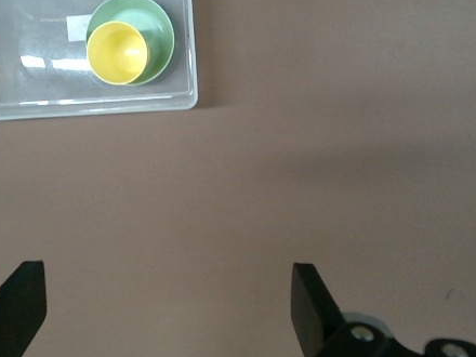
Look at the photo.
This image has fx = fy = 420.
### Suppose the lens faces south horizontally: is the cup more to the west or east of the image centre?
east

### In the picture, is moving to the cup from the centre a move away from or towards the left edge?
towards

